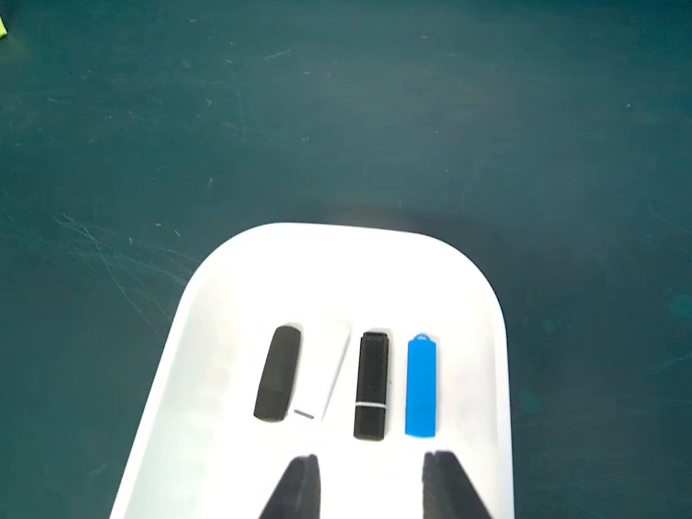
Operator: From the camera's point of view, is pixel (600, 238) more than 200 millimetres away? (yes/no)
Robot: yes
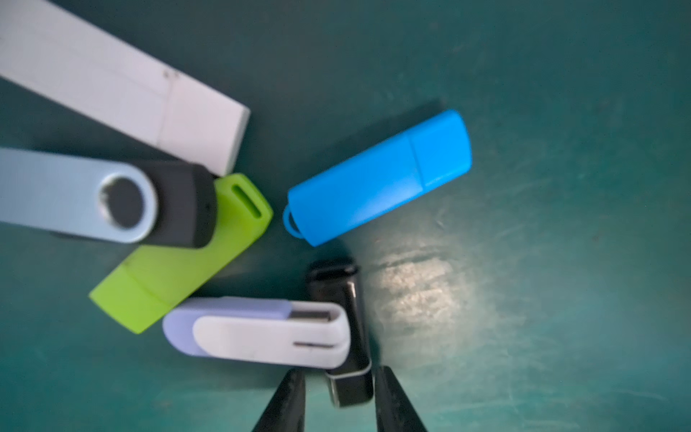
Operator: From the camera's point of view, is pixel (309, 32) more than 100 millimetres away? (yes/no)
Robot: no
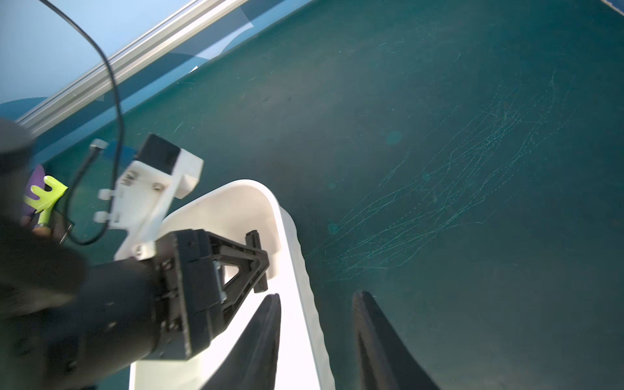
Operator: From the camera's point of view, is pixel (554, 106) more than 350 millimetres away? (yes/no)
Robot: no
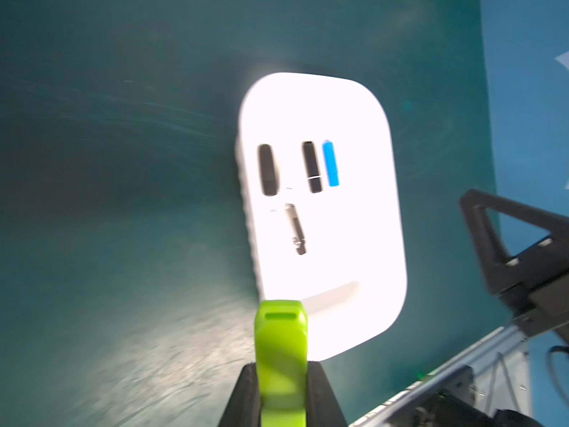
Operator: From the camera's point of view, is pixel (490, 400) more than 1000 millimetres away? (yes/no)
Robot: no
